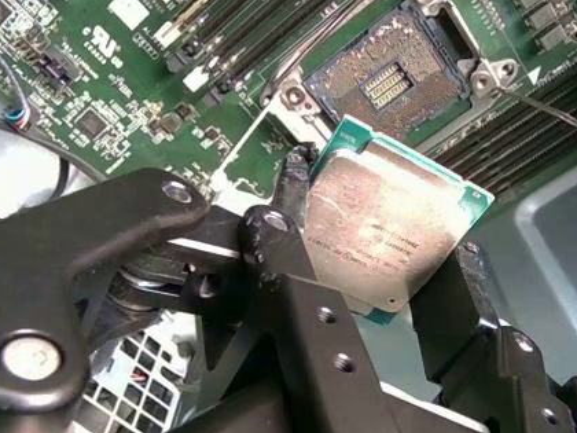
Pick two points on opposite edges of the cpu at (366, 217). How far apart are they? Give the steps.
Actual size: about 4.2 cm
Edge pixels: (309, 184), (442, 262)
Apparent size = sqrt((442 - 309)^2 + (262 - 184)^2) = 154 px
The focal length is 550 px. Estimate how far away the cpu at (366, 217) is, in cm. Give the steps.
Depth = focal length * actual size / apparent size = 550 * 4.2 / 154 = 15.0 cm
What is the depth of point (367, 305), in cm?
15.6
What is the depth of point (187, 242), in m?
0.108
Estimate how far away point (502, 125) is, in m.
0.256
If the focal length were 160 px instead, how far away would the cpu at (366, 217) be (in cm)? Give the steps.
Depth = focal length * actual size / apparent size = 160 * 4.2 / 154 = 4.4 cm
